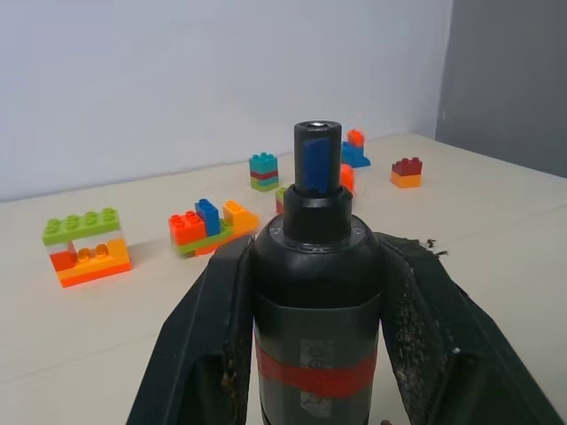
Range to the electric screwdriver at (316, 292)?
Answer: It's about 7.6 centimeters away.
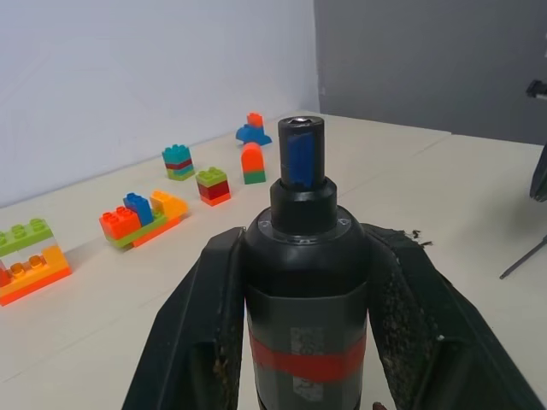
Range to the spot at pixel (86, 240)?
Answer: It's about 39.1 centimeters away.
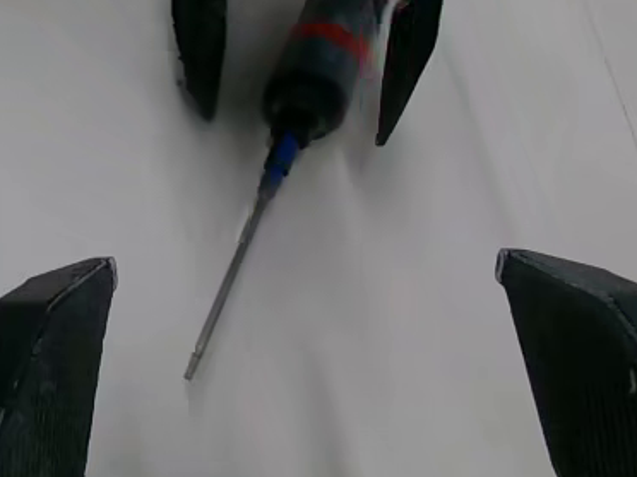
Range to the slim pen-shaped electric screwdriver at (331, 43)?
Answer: It's about 24.1 centimeters away.
